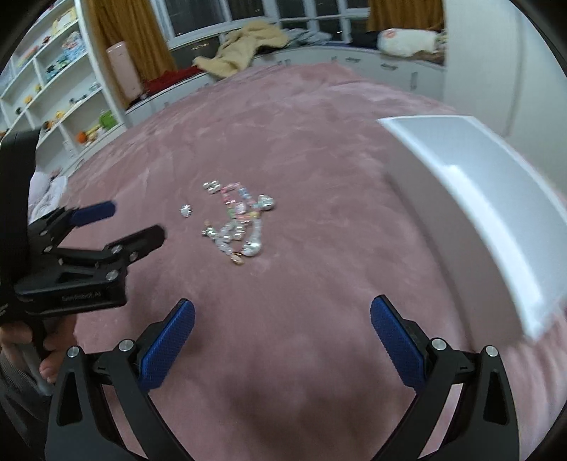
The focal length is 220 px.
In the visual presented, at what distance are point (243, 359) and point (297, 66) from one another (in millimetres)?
864

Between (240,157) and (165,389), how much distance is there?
0.381m

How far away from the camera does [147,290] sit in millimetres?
252

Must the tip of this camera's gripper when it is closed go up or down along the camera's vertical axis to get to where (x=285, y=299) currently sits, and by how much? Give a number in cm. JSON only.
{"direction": "down", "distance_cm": 2.8}

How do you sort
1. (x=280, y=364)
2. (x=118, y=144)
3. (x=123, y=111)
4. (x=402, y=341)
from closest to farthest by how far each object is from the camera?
(x=402, y=341), (x=280, y=364), (x=118, y=144), (x=123, y=111)

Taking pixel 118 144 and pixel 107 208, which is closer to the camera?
pixel 107 208

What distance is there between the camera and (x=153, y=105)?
120.4 cm

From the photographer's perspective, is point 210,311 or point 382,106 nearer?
point 210,311

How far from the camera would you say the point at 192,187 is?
0.354 meters

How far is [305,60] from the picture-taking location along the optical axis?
62.31 inches

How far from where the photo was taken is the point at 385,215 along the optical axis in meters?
0.249

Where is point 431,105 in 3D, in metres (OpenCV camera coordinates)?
(0.413, -0.364, 0.422)

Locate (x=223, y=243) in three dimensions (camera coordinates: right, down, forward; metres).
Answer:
(-0.078, 0.010, 0.276)

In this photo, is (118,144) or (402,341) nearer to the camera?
(402,341)

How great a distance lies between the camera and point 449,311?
0.524 ft

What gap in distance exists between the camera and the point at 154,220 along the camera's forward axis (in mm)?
328

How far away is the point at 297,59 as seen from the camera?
1.548 meters

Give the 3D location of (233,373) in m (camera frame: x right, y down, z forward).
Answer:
(-0.048, 0.131, 0.173)

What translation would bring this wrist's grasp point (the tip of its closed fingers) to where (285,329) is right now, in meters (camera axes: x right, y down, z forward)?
(0.000, 0.053, 0.063)

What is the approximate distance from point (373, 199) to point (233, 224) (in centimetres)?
19.1

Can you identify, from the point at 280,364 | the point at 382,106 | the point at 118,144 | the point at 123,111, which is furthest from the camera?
the point at 123,111

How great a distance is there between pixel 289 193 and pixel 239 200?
76 millimetres

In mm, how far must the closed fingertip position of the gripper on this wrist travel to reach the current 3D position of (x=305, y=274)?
98

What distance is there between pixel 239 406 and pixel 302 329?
0.099 meters

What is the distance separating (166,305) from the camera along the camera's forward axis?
9.23 inches

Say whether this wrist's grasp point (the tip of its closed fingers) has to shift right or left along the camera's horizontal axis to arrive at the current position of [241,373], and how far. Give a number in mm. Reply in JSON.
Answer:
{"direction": "left", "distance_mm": 41}

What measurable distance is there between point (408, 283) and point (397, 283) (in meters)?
0.012
